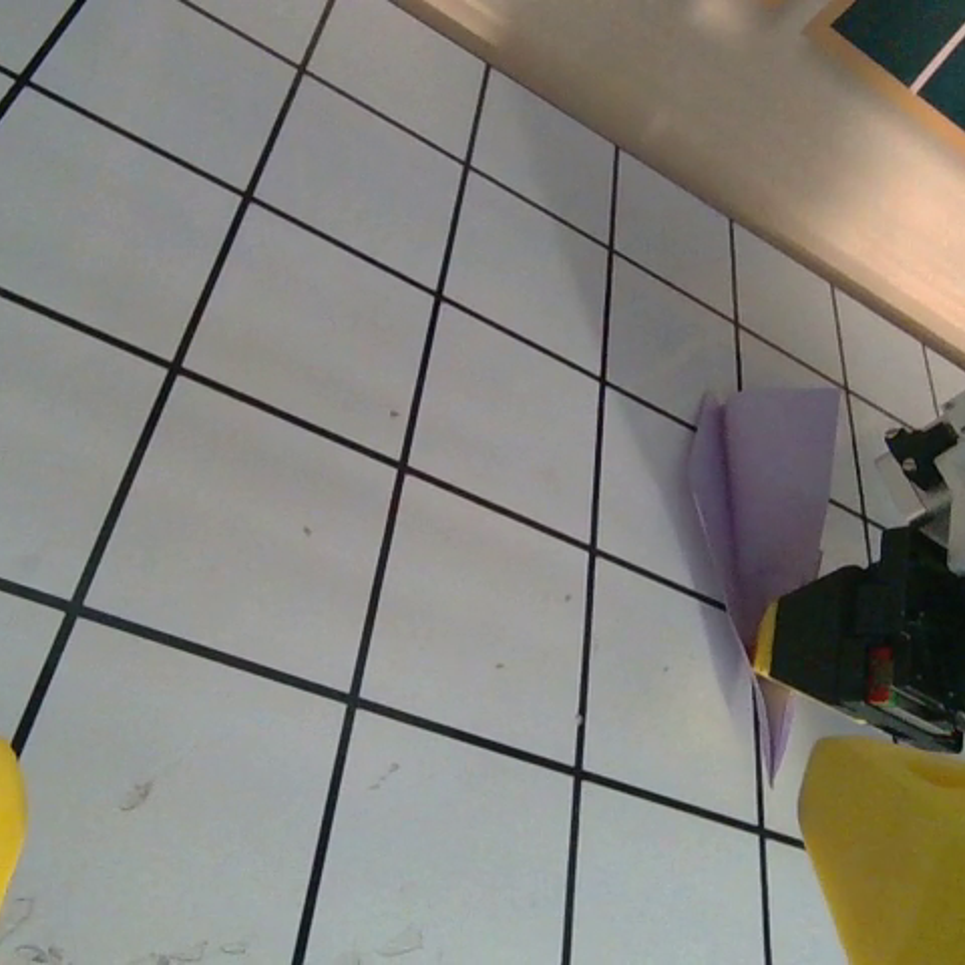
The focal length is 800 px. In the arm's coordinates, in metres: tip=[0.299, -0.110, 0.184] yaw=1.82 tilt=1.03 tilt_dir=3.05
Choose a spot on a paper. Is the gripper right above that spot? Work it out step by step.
Paper: pixel (760, 453)
Spot straight below the gripper: (119, 848)
Gap right in the picture ~ 0.301 m
Gap up in the picture ~ 0.202 m
Picture right, in the arm's axes = (cos(yaw), sin(yaw)) = (cos(1.82), sin(1.82)) = (-0.247, 0.969)
Picture up, in the arm's axes = (-sin(yaw), cos(yaw)) = (-0.969, -0.247)
Move = gap right * picture right + gap up * picture up = 0.301 * (-0.247, 0.969) + 0.202 * (-0.969, -0.247) = (-0.270, 0.242) m
New position = tip + move = (0.299, -0.110) + (-0.270, 0.242) = (0.029, 0.132) m
Length of the move = sqrt((-0.270)**2 + 0.242**2) = 0.363 m
Lined up (within 0.02 m)? 0.363 >= 0.02, so no
